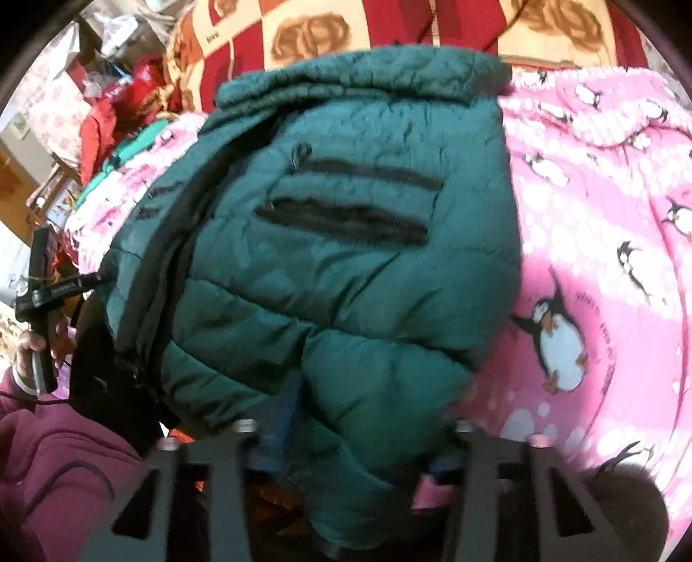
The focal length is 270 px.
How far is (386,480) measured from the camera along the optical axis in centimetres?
8.2

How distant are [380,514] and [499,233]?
5.08 inches

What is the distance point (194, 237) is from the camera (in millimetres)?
171

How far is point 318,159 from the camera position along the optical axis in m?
0.167

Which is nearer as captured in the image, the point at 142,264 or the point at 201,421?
the point at 201,421

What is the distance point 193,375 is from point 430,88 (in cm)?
30.8

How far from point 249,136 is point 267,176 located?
0.319 feet

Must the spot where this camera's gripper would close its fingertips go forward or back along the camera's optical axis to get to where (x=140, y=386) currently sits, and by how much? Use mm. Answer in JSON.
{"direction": "forward", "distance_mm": 37}

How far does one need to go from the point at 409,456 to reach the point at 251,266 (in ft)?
0.382

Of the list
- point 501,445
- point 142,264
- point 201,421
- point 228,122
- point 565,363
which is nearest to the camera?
point 501,445

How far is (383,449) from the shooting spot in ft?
0.272

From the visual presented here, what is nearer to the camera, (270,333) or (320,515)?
(320,515)

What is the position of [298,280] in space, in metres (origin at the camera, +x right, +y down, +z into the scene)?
(-0.023, -0.012, 0.122)

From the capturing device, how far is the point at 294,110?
23.9 cm

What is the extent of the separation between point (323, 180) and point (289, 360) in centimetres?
11.0

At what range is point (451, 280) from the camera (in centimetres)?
10.0

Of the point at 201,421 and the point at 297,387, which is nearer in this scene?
the point at 297,387

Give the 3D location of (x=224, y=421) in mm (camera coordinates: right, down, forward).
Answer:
(-66, 61, 121)

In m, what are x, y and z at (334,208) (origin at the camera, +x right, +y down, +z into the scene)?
(-0.007, -0.053, 0.138)

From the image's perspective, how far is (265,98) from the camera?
265mm

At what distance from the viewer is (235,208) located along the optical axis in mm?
168

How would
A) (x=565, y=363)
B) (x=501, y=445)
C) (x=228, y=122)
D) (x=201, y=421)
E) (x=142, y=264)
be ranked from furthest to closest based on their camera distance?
(x=228, y=122) → (x=142, y=264) → (x=201, y=421) → (x=565, y=363) → (x=501, y=445)

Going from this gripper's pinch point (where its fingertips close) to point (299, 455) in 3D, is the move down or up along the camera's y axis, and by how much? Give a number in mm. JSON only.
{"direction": "down", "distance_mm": 24}

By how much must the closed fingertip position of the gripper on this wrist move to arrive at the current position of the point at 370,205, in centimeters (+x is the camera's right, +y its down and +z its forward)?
(1.0, -9.0, 0.4)

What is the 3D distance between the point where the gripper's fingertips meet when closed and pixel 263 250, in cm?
8.2

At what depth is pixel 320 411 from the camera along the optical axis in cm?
10.2

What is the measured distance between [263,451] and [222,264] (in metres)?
0.115
